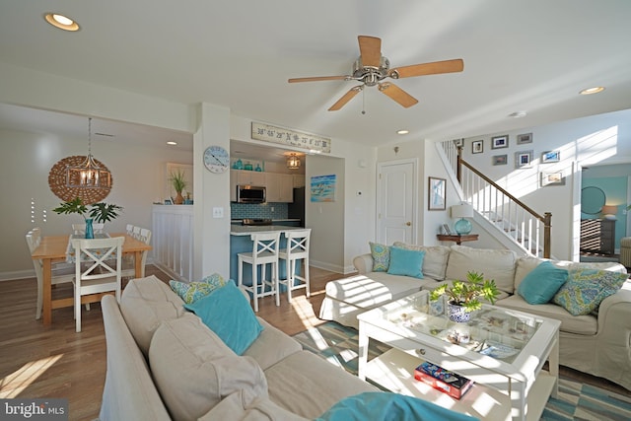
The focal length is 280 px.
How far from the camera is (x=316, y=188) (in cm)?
573

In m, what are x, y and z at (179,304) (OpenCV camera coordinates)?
(-0.74, 0.51, 1.55)

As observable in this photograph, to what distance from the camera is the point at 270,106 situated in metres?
3.41

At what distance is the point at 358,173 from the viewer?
5383mm

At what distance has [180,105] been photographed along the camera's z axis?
3.41 m

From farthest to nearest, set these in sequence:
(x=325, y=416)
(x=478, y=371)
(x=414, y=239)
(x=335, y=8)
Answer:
(x=414, y=239) → (x=335, y=8) → (x=478, y=371) → (x=325, y=416)

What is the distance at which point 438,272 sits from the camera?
10.7 feet

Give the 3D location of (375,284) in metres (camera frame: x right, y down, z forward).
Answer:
(0.61, 0.76, 2.90)

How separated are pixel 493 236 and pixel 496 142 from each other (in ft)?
8.45

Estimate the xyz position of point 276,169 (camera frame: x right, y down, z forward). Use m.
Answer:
(-1.03, -1.10, 7.54)

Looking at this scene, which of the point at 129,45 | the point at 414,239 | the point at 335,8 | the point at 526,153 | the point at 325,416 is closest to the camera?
the point at 325,416

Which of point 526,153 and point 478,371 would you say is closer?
point 478,371

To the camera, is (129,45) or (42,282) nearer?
(129,45)

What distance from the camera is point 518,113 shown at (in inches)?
141

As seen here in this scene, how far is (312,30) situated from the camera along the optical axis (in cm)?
195

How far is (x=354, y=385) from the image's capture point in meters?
1.28

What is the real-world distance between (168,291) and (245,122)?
2758 millimetres

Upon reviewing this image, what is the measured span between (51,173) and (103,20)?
14.7 feet

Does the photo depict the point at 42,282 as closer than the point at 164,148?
Yes

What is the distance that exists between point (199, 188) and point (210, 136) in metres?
0.64

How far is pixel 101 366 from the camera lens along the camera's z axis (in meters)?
2.19

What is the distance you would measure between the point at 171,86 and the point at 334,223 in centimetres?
344

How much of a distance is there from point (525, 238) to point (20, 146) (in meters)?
8.95
